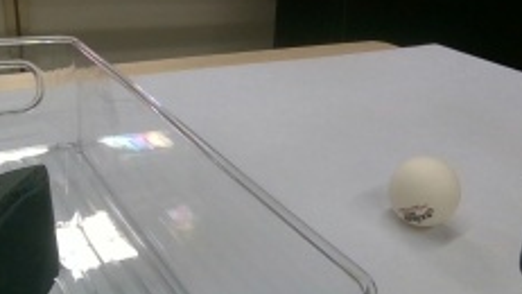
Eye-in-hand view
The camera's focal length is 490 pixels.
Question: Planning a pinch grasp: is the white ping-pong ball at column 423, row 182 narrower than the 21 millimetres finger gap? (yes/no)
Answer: No.

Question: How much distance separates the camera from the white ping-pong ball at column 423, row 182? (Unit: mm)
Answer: 267 millimetres.

